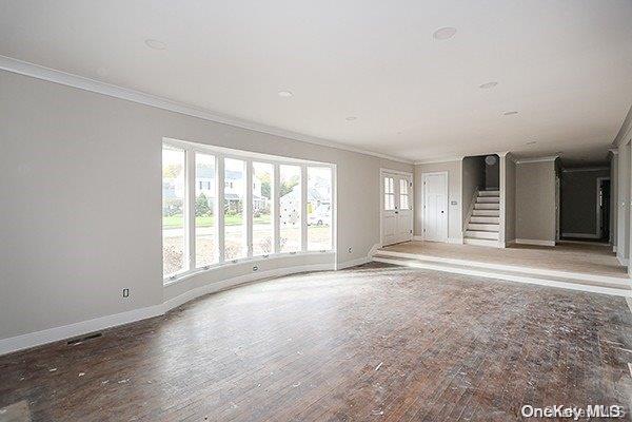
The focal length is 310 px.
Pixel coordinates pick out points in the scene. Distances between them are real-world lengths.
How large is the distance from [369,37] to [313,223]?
176 inches

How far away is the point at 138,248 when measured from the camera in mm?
3797

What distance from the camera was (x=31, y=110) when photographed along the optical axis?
3047mm

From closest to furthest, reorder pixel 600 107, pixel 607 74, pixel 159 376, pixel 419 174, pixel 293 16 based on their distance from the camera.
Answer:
pixel 293 16, pixel 159 376, pixel 607 74, pixel 600 107, pixel 419 174

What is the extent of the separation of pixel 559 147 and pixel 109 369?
904 cm

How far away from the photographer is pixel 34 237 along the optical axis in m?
3.06

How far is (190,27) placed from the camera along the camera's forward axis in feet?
7.55

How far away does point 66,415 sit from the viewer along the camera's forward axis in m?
2.10

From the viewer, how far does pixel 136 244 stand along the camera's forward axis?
3777mm

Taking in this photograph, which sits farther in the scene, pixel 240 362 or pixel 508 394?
pixel 240 362

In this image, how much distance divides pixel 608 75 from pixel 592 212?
1032 cm

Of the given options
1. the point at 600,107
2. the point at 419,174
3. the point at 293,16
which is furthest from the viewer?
the point at 419,174

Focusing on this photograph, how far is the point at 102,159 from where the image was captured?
3.51 meters

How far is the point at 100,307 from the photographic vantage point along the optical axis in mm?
3498

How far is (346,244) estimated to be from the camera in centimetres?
679

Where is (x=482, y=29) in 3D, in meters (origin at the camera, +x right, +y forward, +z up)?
(1.24, 2.29, 1.35)

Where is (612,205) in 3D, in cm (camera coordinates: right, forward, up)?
(749, 782, 15)

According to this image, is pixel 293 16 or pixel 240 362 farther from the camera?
pixel 240 362

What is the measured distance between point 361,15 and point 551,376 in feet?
10.4

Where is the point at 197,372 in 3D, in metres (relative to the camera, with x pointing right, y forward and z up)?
(-1.00, 2.61, -1.36)

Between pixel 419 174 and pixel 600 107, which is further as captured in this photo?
pixel 419 174

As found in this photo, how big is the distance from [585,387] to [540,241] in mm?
7767

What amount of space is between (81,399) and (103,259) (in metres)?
1.65
